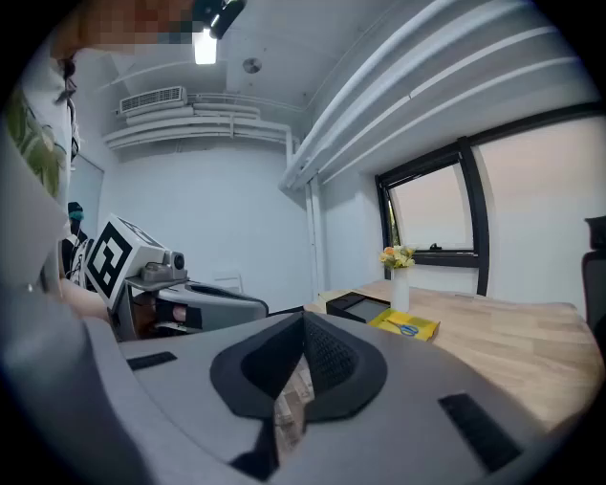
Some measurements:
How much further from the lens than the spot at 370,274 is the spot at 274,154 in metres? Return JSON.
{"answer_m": 0.83}
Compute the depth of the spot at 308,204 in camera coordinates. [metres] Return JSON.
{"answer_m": 2.01}
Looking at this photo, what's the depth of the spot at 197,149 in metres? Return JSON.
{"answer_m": 1.69}
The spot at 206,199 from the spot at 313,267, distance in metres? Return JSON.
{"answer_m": 1.78}
